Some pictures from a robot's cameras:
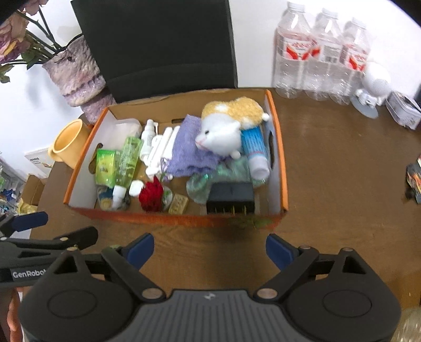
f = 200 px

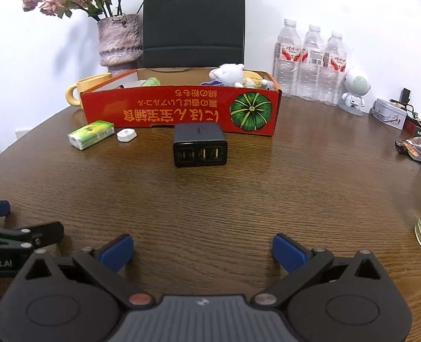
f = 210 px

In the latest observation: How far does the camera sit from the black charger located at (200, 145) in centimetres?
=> I'd estimate 22.6 cm.
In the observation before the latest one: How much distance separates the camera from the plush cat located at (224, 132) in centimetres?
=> The depth is 24.6 cm.
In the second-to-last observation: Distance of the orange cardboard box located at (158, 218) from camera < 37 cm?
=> Yes
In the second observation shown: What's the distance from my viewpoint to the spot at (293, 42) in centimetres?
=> It's 45.4 cm away.
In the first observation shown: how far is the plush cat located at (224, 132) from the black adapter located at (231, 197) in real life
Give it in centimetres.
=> Around 8.5 cm, point to point.
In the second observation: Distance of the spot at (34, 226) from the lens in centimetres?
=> Approximately 11.7 cm.
